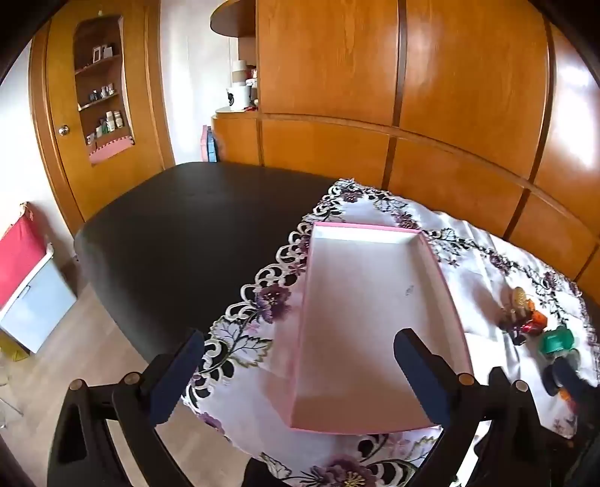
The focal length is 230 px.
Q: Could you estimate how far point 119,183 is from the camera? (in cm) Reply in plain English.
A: Looking through the camera, point 119,183 is about 126.7 cm away.
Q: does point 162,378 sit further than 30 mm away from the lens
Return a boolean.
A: true
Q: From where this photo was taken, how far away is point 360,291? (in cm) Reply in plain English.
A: The distance from the camera to point 360,291 is 29.8 cm.
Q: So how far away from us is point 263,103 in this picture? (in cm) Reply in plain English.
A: Point 263,103 is at a depth of 54.9 cm.
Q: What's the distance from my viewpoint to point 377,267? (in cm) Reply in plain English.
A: The camera sees point 377,267 at a depth of 32.9 cm.
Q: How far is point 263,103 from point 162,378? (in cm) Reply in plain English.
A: Going straight from point 263,103 to point 162,378 covers 69.8 cm.
